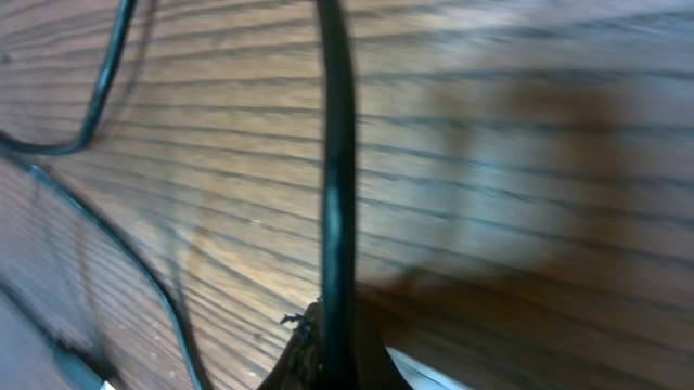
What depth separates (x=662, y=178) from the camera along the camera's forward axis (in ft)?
0.216

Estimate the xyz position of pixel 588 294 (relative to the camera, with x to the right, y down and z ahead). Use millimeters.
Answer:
(52, 21, 74)

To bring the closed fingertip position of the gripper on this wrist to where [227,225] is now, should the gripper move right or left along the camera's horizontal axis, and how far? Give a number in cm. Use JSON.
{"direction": "left", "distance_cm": 4.0}

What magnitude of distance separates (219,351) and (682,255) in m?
0.138

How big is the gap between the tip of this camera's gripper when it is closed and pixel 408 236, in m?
0.029

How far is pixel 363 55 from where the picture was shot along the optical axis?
0.296ft

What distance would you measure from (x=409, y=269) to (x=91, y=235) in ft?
0.506

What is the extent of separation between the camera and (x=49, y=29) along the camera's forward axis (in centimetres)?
15.8

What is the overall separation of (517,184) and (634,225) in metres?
0.022

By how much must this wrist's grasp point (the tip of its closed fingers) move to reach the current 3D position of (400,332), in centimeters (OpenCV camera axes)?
(1.6, 0.3, 0.1)

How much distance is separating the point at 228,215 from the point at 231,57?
0.051 m

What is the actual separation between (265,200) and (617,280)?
9.2cm

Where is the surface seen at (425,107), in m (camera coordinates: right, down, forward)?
(0.020, -0.021, 0.085)

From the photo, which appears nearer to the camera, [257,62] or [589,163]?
[589,163]

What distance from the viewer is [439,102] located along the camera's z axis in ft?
0.272

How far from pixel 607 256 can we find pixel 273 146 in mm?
88

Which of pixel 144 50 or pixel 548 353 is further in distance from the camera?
pixel 144 50

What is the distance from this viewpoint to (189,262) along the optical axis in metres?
0.133

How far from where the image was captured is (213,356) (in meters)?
0.134

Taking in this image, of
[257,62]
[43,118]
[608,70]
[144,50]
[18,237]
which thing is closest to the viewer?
[608,70]

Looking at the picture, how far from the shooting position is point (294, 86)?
10.1 centimetres

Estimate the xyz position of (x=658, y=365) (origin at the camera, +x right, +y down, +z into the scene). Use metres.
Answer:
(0.063, 0.034, 0.070)

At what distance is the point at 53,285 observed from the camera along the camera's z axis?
0.191 meters

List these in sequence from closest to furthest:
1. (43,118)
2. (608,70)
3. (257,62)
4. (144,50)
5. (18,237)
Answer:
1. (608,70)
2. (257,62)
3. (144,50)
4. (43,118)
5. (18,237)

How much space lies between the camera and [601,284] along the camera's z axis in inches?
2.85

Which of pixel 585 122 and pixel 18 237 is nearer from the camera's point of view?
pixel 585 122

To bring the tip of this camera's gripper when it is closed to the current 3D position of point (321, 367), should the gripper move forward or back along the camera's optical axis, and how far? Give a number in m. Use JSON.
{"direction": "back", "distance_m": 0.033}
